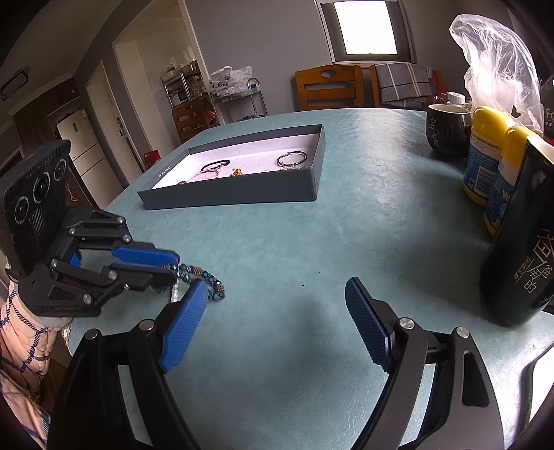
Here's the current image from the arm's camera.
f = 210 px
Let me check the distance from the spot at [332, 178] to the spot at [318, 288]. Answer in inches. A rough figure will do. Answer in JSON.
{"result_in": 6}
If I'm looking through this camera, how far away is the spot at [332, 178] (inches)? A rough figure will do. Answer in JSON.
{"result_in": 10}
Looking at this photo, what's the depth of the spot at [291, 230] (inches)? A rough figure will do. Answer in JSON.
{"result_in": 8}
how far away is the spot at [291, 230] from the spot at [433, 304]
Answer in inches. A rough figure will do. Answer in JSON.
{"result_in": 6}
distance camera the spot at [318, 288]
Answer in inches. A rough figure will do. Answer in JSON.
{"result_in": 6}
